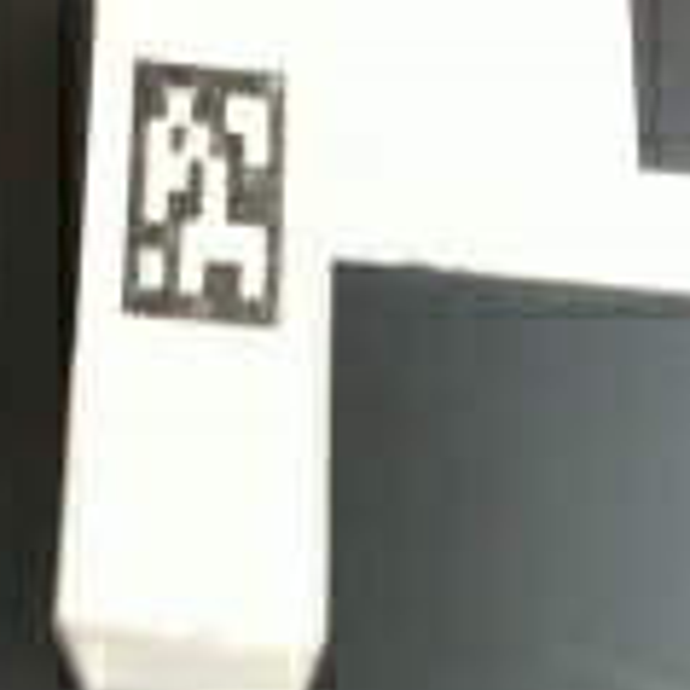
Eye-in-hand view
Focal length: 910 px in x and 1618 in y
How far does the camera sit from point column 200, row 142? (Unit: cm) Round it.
Looks like 12 cm.
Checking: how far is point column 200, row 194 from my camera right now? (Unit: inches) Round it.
Maybe 5 in.
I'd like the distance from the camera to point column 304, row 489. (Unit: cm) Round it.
Maybe 11 cm.
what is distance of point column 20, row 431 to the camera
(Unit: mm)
134 mm.
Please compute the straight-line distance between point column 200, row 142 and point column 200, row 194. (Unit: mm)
4 mm or so.
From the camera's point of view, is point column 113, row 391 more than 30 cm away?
no
